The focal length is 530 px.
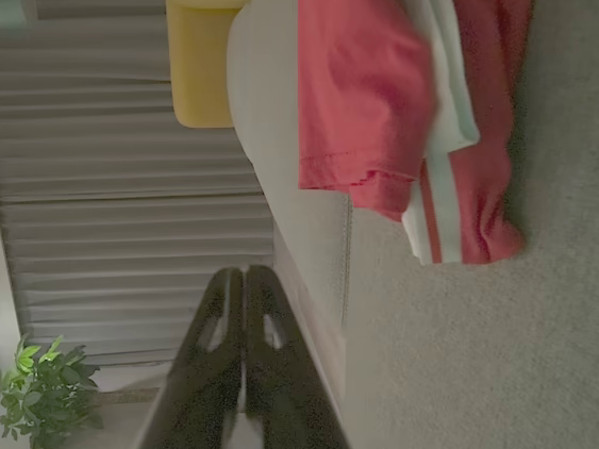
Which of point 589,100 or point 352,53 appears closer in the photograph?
point 589,100

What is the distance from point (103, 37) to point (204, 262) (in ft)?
5.90

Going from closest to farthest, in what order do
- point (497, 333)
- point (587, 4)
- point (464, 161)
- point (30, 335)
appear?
point (587, 4) → point (464, 161) → point (497, 333) → point (30, 335)

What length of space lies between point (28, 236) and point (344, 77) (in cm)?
420.3

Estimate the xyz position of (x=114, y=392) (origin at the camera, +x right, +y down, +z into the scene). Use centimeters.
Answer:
(-133.2, 121.0, 361.2)

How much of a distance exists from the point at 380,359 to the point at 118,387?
4.05 metres

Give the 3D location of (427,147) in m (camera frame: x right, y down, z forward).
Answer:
(0.043, -0.026, 0.187)

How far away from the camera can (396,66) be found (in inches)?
7.42

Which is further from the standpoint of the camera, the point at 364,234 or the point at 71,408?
the point at 71,408

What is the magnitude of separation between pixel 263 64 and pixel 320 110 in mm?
869

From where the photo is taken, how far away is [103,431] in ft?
11.44

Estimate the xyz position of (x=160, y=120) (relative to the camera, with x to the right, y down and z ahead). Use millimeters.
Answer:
(-1010, -752, 3724)

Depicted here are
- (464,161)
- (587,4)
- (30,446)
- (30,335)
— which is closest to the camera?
(587,4)

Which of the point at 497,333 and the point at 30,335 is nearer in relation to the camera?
the point at 497,333

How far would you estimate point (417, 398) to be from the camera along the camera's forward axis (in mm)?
281

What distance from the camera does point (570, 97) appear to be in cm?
17.2

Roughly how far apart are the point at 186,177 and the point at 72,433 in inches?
79.27

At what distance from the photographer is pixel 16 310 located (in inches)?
157.62

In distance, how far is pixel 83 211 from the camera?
3845 millimetres

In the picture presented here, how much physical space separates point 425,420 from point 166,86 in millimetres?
3690

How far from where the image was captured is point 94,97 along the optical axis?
3.60 meters

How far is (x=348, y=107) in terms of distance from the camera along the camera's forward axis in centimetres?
21.0

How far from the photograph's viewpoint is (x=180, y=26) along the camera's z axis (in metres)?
2.67
